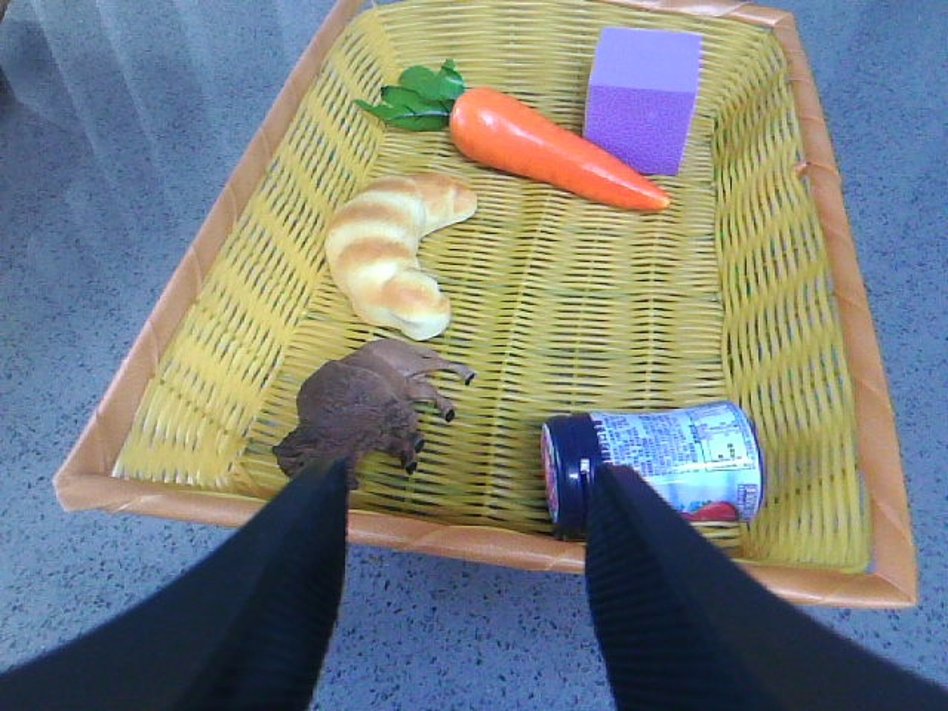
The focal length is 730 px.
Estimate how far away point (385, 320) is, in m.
0.365
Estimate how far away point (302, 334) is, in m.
0.370
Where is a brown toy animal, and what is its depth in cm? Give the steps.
Pixel: (357, 400)
Edge pixels: (303, 384), (423, 444)
Size in pixels = √((423 - 303)² + (444 - 384)²) = 134 px
Physical size ≈ 6.0 cm
Distance from the camera = focal length × physical size / size in pixels = 730 × 6.0 / 134 = 32.7 cm
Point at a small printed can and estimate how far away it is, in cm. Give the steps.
Pixel: (699, 458)
Edge pixels: (545, 478), (761, 456)
Size in pixels = √((761 - 545)² + (478 - 456)²) = 217 px
Physical size ≈ 8.2 cm
Distance from the camera = focal length × physical size / size in pixels = 730 × 8.2 / 217 = 27.6 cm
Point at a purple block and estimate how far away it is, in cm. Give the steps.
Pixel: (643, 77)
Edge pixels: (632, 164), (651, 30)
Size in pixels = √((651 - 632)² + (164 - 30)²) = 135 px
Physical size ≈ 7.9 cm
Distance from the camera = focal length × physical size / size in pixels = 730 × 7.9 / 135 = 42.7 cm
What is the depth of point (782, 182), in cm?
38.6
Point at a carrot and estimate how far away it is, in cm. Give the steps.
Pixel: (498, 132)
Edge pixels: (399, 82), (669, 200)
Size in pixels = √((669 - 399)² + (200 - 82)²) = 295 px
Physical size ≈ 17.9 cm
Distance from the camera = focal length × physical size / size in pixels = 730 × 17.9 / 295 = 44.3 cm
